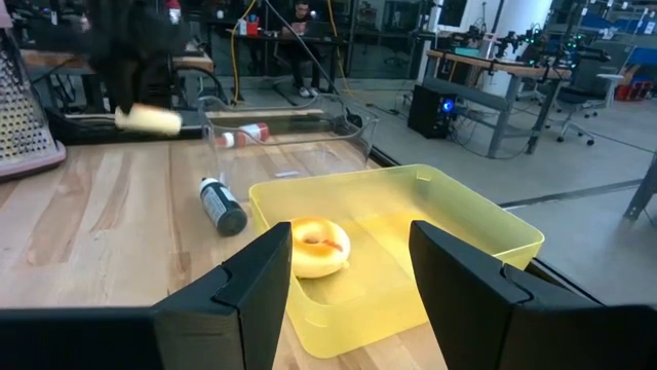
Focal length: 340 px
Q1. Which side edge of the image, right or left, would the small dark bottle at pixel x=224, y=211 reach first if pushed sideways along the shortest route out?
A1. Left

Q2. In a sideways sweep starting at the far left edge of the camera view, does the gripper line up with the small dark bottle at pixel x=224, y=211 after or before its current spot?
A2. Before

